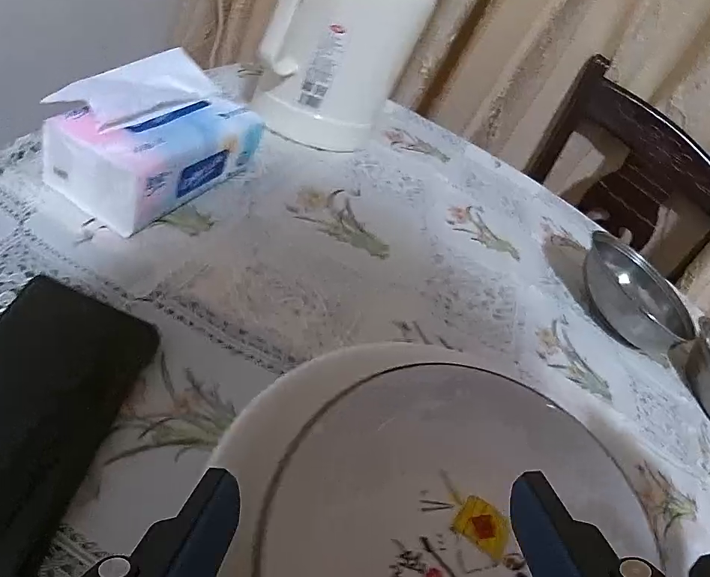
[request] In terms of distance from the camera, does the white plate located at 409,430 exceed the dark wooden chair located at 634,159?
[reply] no
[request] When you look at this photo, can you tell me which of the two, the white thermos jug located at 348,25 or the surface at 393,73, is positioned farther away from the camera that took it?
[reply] surface at 393,73
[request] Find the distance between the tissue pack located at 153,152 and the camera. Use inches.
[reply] 8.8
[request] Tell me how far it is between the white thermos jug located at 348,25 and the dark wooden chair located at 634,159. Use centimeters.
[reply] 64.3
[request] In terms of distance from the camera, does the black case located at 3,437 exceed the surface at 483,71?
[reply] no
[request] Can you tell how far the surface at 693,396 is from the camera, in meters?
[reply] 0.375
